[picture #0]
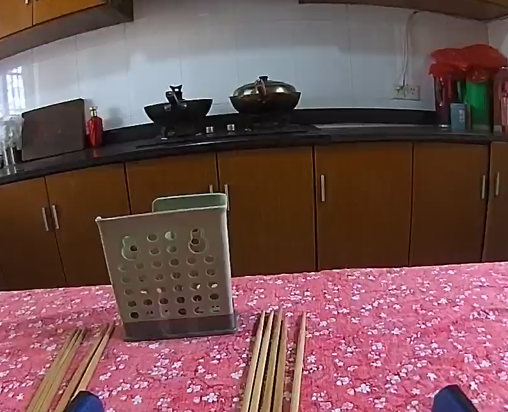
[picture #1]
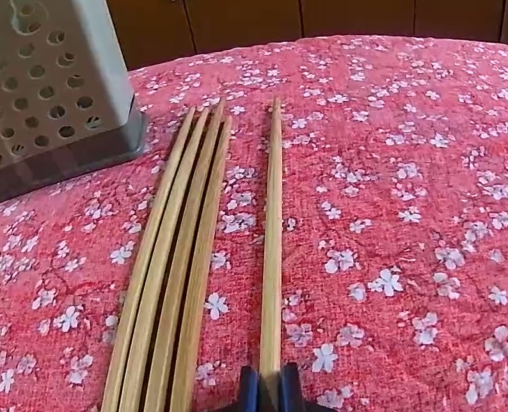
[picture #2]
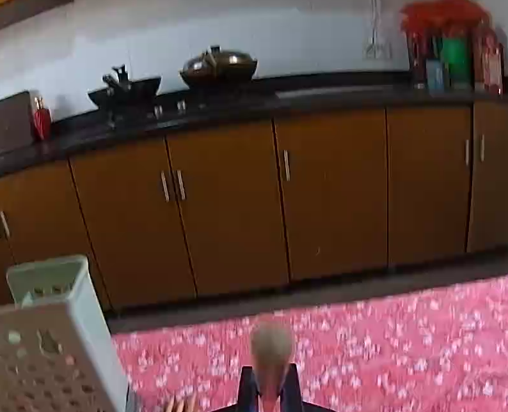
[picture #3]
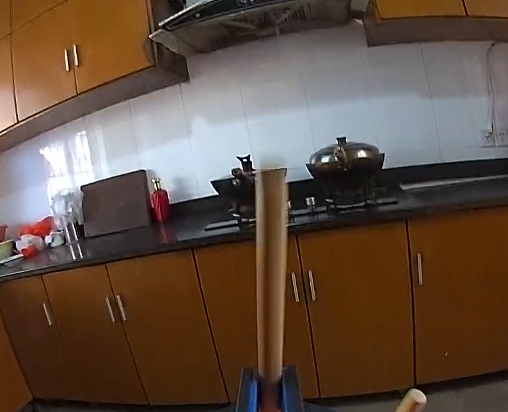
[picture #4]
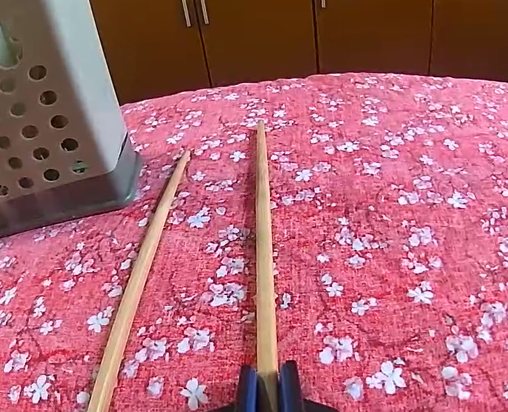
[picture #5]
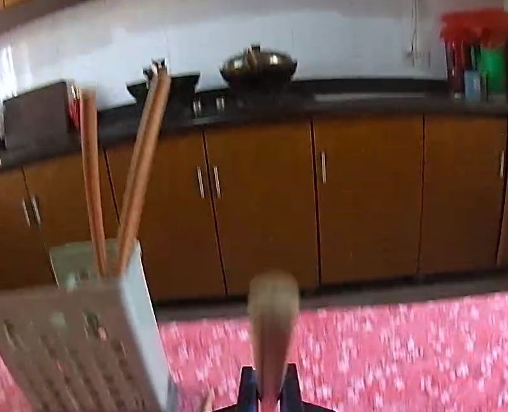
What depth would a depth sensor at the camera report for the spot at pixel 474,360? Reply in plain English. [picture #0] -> The depth at the spot at pixel 474,360 is 0.31 metres.
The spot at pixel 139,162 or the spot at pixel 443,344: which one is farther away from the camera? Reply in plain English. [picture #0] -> In terms of distance to the camera, between the spot at pixel 139,162 and the spot at pixel 443,344 the larger belongs to the spot at pixel 139,162.
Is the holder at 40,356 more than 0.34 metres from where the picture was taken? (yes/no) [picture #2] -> No
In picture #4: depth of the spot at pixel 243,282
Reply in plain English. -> The depth of the spot at pixel 243,282 is 0.16 metres.
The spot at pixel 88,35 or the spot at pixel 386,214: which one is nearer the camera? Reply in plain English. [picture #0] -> Between the spot at pixel 88,35 and the spot at pixel 386,214, the lens is nearest to the spot at pixel 386,214.
